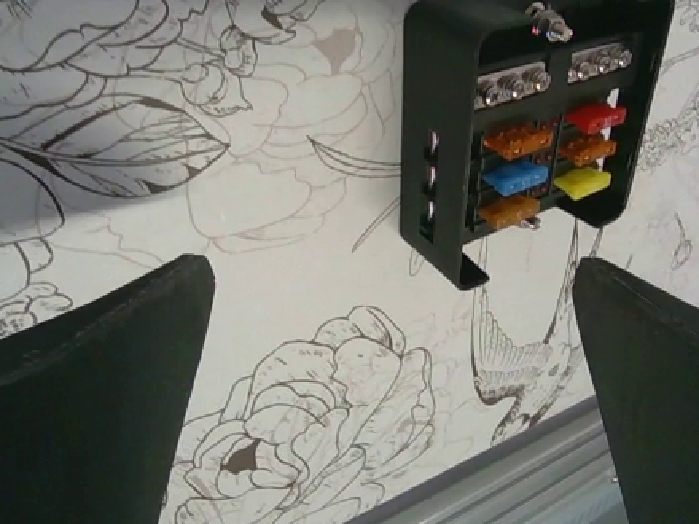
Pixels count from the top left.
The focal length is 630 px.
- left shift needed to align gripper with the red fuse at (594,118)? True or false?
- False.
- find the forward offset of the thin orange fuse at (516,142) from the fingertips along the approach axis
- Moving straight along its axis, the tool tip reaches the level of the thin orange fuse at (516,142) after 50 mm.
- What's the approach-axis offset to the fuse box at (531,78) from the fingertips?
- The gripper's remaining advance to be level with the fuse box at (531,78) is 65 mm.
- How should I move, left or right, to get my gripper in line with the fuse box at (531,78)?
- For alignment with the fuse box at (531,78), the direction of travel is right.
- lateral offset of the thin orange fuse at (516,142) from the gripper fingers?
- For the fingers to line up with the thin orange fuse at (516,142), the hand should shift 42 mm to the right.
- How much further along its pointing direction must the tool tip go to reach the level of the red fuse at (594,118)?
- Projected onto the approach axis, the distance from the fingertips to the red fuse at (594,118) comes to 68 mm.
